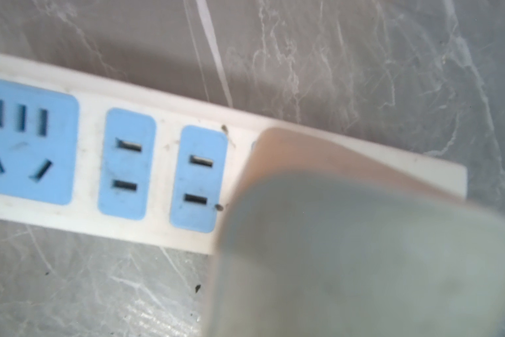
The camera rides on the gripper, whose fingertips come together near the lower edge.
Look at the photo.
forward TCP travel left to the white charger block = 26 mm
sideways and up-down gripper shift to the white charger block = 67 mm left, 82 mm up
